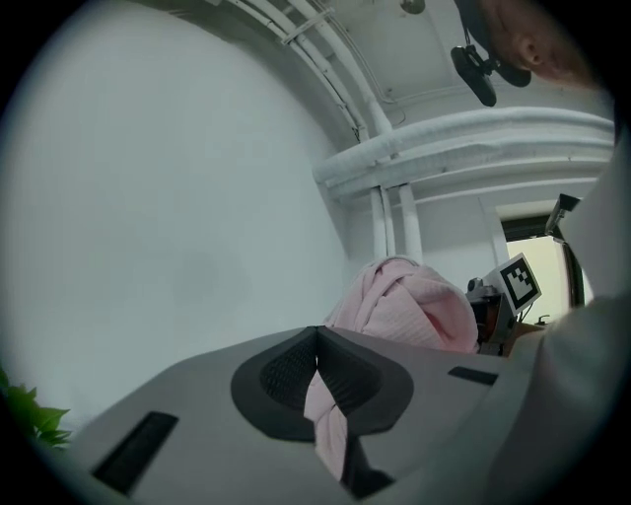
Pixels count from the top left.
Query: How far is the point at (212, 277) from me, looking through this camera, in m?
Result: 0.412 m from the camera.
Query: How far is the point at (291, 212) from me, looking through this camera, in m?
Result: 0.729 m from the camera.
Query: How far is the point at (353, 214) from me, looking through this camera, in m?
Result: 1.303 m from the camera.
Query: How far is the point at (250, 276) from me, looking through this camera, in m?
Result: 0.523 m from the camera.
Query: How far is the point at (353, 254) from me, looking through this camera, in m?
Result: 1.208 m from the camera.
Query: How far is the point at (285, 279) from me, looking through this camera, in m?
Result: 0.655 m from the camera.
